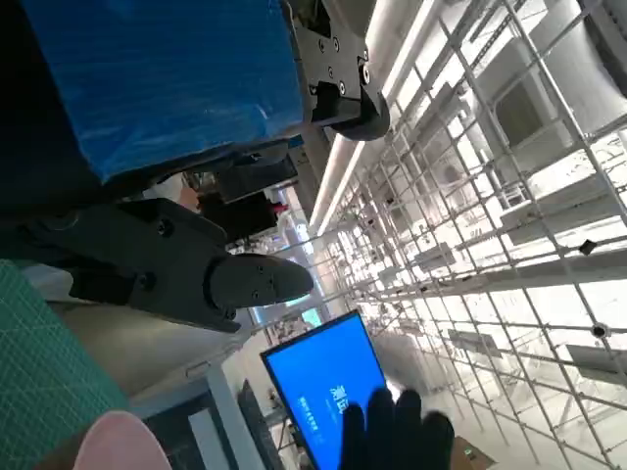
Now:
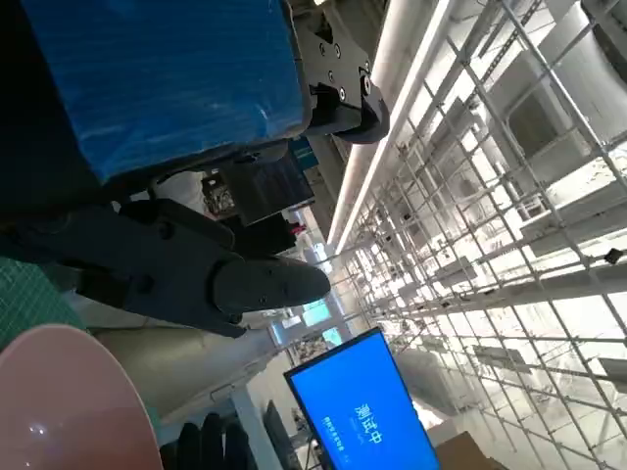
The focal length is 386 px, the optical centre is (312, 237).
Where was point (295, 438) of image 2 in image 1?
[269, 416]
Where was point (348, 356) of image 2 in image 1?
[325, 338]
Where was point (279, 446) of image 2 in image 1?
[253, 425]
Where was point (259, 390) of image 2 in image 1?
[234, 368]
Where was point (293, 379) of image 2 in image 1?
[270, 359]
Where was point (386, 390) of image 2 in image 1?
[362, 371]
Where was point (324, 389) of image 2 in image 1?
[300, 369]
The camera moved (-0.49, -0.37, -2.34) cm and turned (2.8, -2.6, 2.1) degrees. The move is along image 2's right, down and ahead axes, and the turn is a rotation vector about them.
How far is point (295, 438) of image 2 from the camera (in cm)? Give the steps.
In image 1: (269, 416)
Lens distortion: small
Without the rotation = (269, 416) rotated by (-2.8, 2.6, -2.1) degrees = (293, 440)
Disparity in x = 293 - 295 = -2 px, too small to triangulate
Estimated depth: about 130.6 cm
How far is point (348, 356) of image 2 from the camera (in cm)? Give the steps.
In image 1: (325, 338)
Lens distortion: small
Without the rotation = (325, 338) rotated by (-2.8, 2.6, -2.1) degrees = (347, 358)
Disparity in y = 358 - 356 = 2 px, too small to triangulate
Estimated depth: about 126.0 cm
